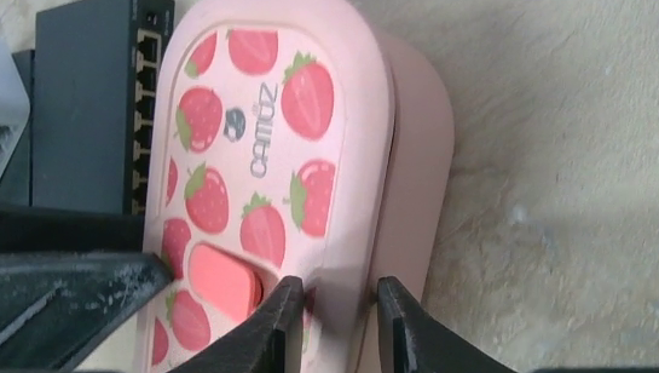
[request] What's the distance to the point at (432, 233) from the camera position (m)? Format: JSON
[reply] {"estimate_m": 0.174}
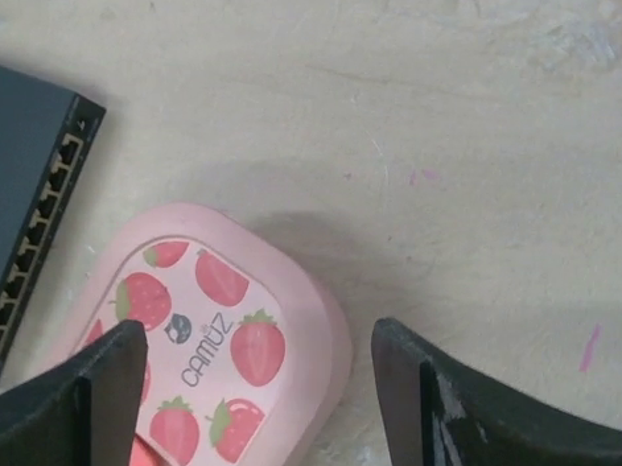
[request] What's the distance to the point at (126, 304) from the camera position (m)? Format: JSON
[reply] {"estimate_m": 0.209}
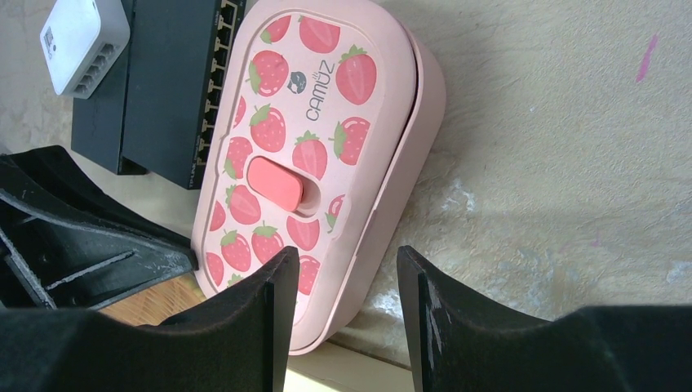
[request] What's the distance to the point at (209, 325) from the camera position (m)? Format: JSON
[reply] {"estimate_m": 0.067}
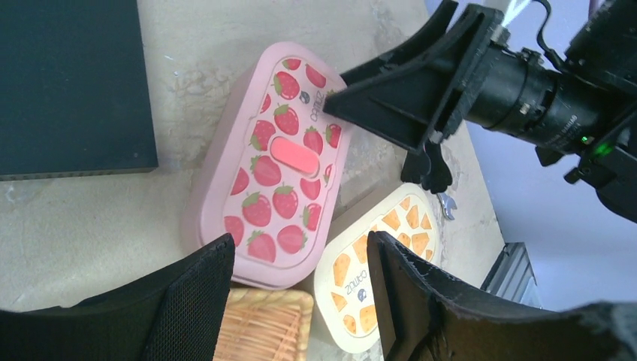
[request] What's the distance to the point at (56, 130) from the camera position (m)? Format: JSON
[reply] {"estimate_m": 0.178}
